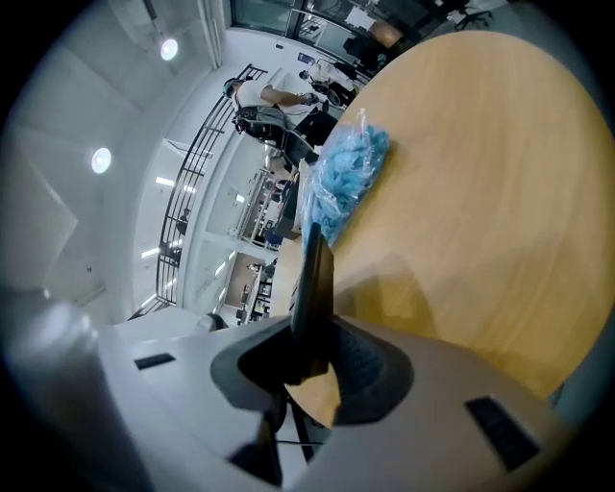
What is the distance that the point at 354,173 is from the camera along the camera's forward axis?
0.597 feet

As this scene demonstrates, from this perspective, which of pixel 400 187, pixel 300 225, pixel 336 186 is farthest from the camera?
pixel 300 225

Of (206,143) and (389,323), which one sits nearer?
(389,323)

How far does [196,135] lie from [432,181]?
4702 millimetres

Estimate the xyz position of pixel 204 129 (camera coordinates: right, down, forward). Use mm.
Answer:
(-2687, -2931, 2607)

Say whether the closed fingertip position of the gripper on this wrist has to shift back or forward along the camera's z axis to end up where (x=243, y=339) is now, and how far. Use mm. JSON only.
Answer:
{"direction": "back", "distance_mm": 42}

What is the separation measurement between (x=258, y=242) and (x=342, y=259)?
140.12 inches

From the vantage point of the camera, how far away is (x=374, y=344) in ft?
0.20

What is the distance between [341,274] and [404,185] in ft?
0.42

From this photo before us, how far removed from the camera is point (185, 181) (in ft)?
9.14

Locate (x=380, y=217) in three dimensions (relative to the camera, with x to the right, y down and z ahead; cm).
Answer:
(7.9, -3.0, 15.3)

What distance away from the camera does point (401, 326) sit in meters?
0.09

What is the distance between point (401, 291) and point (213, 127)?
15.399ft

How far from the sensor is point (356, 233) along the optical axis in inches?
7.27

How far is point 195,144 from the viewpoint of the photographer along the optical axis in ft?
8.66

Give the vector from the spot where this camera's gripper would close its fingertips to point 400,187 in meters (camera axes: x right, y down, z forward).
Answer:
(0.103, -0.114, 0.028)

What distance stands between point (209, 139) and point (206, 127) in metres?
0.39

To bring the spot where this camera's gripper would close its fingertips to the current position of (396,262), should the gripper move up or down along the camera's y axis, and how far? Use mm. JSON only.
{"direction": "up", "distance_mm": 37}

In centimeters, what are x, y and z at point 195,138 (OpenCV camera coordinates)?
(-286.7, -265.1, 258.2)

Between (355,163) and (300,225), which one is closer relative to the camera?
(355,163)

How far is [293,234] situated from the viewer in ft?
1.66

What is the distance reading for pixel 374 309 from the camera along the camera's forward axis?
0.12 metres

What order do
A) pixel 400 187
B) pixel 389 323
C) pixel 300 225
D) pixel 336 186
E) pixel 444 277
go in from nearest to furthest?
pixel 444 277 < pixel 389 323 < pixel 400 187 < pixel 336 186 < pixel 300 225

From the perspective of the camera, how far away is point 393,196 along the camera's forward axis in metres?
0.14

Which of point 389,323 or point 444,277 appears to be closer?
point 444,277

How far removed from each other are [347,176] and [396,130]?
0.347 ft

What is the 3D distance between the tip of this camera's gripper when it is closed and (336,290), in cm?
8.7
